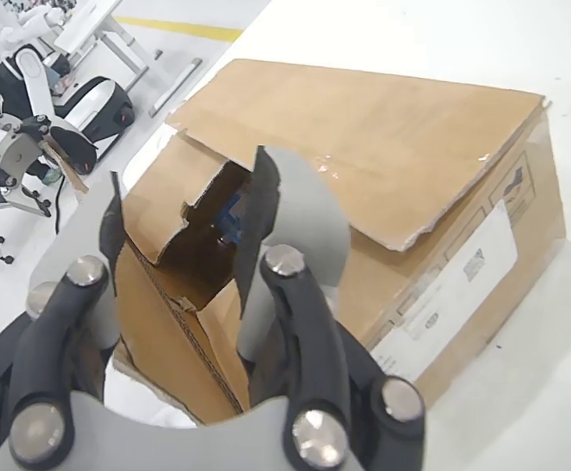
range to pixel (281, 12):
0.73 m.
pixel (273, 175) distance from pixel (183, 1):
3.60 m.
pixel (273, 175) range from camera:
0.11 m.
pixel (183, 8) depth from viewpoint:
2.84 m.
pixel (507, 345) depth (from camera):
0.32 m.
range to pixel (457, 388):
0.32 m.
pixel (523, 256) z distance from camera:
0.28 m.
